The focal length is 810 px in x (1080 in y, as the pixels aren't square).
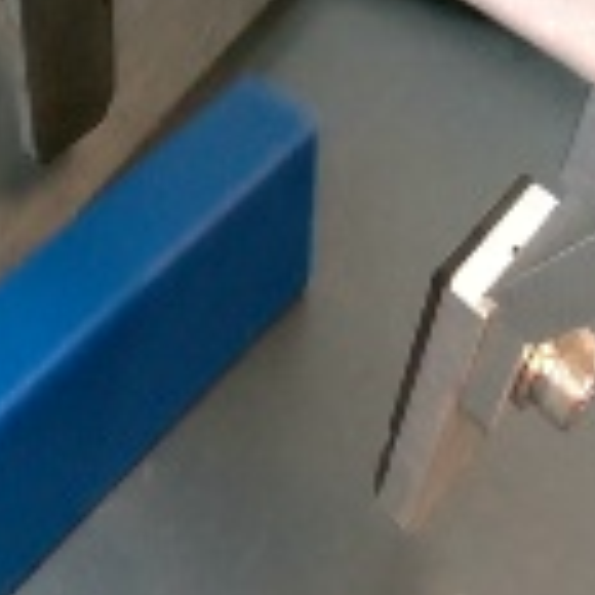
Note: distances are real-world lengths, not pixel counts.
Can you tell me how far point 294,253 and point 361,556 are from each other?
0.05 meters

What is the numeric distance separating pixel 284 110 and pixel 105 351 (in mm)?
54

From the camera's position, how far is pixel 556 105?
0.22 metres

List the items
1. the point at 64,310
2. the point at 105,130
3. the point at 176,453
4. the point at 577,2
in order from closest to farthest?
the point at 577,2
the point at 64,310
the point at 176,453
the point at 105,130

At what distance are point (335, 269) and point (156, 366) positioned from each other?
0.178ft

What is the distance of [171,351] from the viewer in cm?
14.9

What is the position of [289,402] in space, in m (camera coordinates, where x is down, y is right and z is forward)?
(0.016, -0.002, 0.165)

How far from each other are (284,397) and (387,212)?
5.0 cm

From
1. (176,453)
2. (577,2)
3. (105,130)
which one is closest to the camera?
(577,2)

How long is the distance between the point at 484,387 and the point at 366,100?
0.379 feet

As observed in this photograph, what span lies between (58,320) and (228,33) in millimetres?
109

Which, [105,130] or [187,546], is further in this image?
[105,130]

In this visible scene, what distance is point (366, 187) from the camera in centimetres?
20.3

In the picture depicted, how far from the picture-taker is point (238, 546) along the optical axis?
145 millimetres

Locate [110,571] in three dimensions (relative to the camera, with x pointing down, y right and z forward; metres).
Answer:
(0.037, -0.034, 0.140)

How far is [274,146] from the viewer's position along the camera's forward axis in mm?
157

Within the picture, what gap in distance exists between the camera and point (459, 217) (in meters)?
0.20

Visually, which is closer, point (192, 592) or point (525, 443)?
point (192, 592)

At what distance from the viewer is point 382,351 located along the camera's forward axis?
0.570 feet

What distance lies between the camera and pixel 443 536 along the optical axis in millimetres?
149

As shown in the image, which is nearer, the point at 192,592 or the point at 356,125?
the point at 192,592

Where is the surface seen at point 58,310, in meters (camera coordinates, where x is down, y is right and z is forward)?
(0.001, -0.040, 0.131)

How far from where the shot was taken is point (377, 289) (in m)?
0.18
